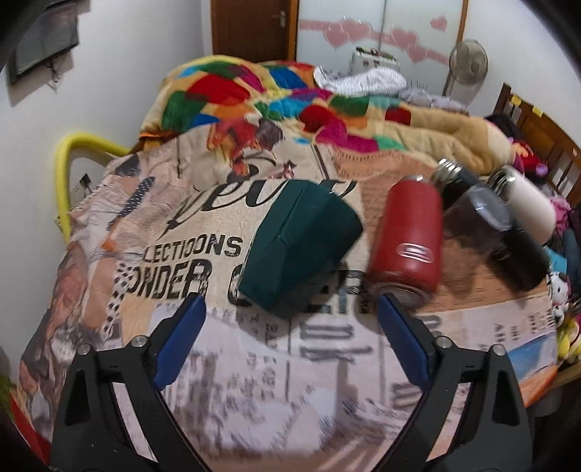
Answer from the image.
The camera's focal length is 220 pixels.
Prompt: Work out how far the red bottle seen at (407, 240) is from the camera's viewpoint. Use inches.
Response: The red bottle seen at (407, 240) sits about 5.7 in away.

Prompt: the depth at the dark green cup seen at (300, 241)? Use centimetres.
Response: Around 13.7 cm.

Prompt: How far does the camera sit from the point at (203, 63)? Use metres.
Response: The camera is 0.545 m from the point at (203, 63).

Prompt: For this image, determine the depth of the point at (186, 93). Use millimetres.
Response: Depth: 463 mm.

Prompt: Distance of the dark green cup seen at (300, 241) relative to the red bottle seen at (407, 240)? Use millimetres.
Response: Around 78 mm.

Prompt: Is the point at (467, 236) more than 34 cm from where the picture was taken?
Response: No.

